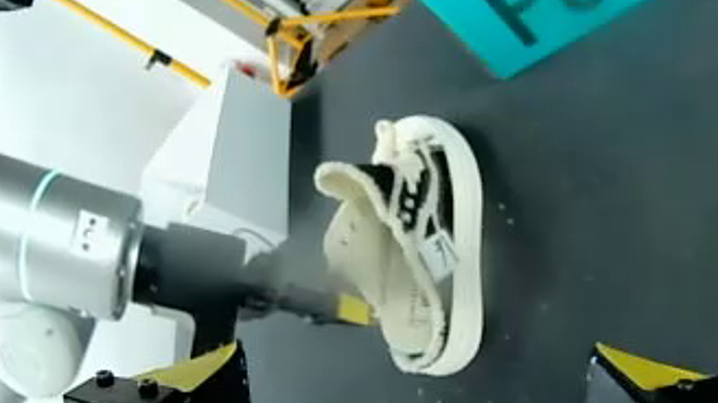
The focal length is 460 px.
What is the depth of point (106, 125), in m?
1.62
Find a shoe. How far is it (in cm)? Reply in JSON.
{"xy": [406, 226], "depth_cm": 36.3}
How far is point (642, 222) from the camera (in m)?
0.33
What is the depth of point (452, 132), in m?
0.45
